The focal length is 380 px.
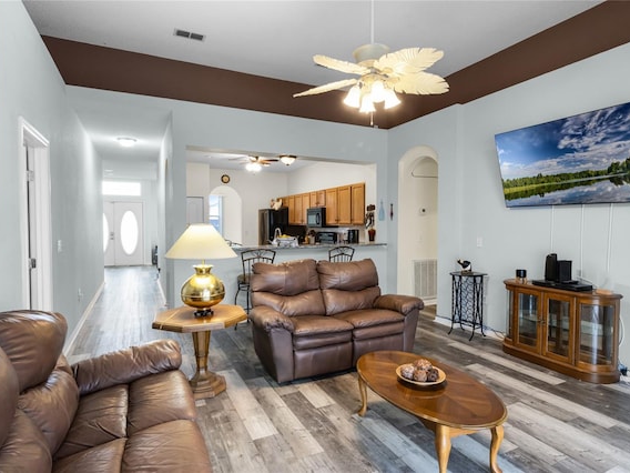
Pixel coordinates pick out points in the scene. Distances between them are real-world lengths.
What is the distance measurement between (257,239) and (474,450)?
28.3 feet

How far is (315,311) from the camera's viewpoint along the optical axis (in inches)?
146

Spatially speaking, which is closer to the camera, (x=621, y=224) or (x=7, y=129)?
(x=7, y=129)

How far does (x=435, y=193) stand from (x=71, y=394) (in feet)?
18.3

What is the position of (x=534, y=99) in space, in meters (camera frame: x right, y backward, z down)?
(2.34, -3.93, -1.46)

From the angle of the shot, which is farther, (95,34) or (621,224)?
(95,34)

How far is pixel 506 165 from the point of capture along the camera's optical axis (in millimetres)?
4059

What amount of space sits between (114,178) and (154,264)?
2.87 metres

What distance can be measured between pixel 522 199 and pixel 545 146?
59 centimetres

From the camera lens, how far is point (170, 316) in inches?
121

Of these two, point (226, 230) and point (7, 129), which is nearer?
point (7, 129)

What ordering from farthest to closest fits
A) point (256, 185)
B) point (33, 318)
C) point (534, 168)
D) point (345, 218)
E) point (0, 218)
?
point (256, 185) > point (345, 218) > point (534, 168) > point (0, 218) > point (33, 318)

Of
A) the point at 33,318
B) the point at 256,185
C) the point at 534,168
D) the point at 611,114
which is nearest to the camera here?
the point at 33,318

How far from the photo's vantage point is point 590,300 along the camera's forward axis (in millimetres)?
3129

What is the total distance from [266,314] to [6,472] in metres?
2.08

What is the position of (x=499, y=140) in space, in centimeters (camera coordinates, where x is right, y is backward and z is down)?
(204, -407, -106)

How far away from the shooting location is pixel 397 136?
589 cm

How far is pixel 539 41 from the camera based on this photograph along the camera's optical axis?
3.96 meters

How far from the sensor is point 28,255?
124 inches

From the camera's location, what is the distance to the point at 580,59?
355 cm

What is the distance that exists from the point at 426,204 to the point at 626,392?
3.72m

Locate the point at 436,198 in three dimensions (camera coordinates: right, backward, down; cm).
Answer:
(203, -621, -64)

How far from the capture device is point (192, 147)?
4842 millimetres
